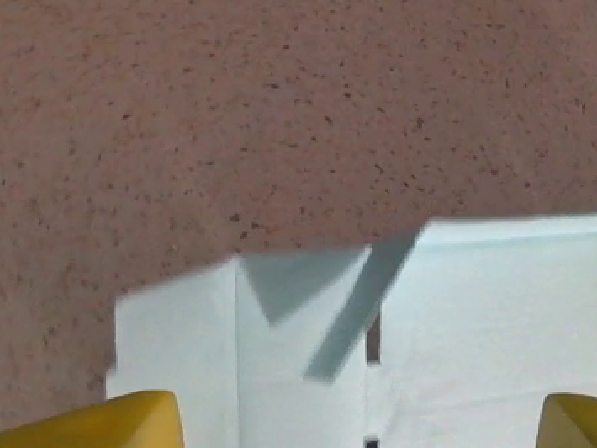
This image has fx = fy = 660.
Which is farther out, the point at (165,416) or the point at (222,202)? Answer: point at (222,202)
Would you say the point at (537,144) or the point at (21,354) is farther from the camera? Answer: point at (537,144)
How much distance separates the camera from the point at (254,160), in cm? Leave out the unit. Answer: 29.6
